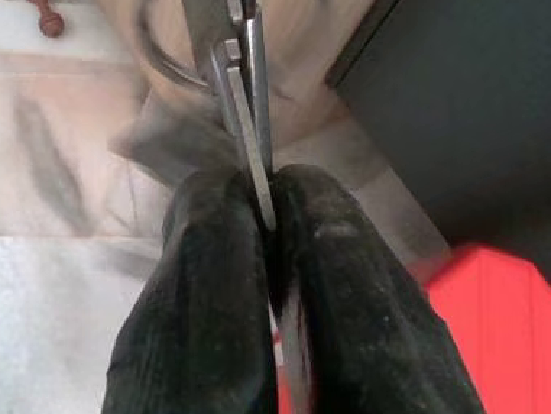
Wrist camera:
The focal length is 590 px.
pixel [456, 268] vs pixel [101, 311] closest	Pixel [456, 268]
estimated 3D distance, pixel [456, 268] to pixel [496, 274]	0.034 m
sensor-to-pixel [383, 288] distance	0.064 m
distance camera to pixel [418, 197]	0.741 m
d(pixel [418, 197], pixel [223, 74])	0.680 m
